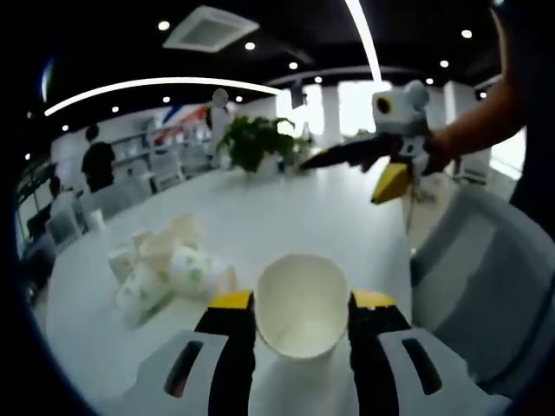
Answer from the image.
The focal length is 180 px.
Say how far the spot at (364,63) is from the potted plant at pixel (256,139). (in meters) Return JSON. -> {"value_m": 4.429}
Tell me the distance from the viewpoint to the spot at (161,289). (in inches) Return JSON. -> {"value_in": 7.9}
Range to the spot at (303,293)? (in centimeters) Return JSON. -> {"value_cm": 11.5}
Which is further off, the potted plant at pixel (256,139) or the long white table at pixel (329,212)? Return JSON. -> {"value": "potted plant"}
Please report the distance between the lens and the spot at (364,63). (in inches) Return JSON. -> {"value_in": 122.3}
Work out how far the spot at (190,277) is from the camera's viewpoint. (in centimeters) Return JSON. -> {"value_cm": 20.5}
